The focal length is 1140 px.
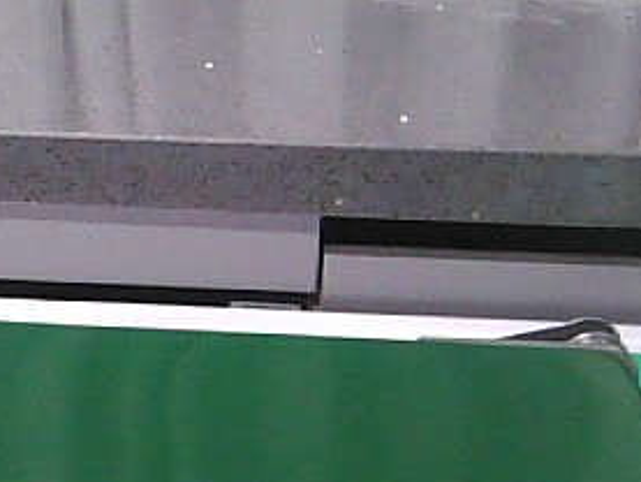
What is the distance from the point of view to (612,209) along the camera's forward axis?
60.6 cm

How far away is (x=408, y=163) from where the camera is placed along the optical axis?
59.5cm

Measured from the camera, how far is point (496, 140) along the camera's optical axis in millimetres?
610

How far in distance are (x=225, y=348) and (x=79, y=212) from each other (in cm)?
21.7

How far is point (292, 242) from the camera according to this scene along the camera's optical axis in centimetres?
62.7

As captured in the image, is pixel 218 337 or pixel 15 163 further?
pixel 15 163

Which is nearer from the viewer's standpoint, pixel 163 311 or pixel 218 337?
pixel 218 337

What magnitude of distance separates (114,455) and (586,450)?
0.495 feet

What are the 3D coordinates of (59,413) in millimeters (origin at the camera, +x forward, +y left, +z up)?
(374, 88, -58)

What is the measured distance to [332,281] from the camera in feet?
2.099

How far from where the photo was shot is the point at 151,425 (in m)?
0.372

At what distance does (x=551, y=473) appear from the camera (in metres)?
0.363

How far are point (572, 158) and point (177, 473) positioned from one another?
32.1 centimetres

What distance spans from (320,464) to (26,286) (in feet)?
1.060

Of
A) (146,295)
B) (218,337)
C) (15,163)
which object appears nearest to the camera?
(218,337)

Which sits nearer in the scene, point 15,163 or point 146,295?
point 15,163

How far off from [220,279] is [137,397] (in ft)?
0.819

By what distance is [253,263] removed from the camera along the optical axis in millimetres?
631

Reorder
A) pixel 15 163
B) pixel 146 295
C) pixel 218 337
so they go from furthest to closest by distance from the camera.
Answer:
pixel 146 295
pixel 15 163
pixel 218 337

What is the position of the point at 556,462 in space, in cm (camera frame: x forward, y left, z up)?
(36.9, -7.4, -7.0)

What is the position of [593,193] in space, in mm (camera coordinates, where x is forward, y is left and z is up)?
(602, -135, 23)

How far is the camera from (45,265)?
2.055 ft

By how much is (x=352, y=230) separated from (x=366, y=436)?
10.49 inches
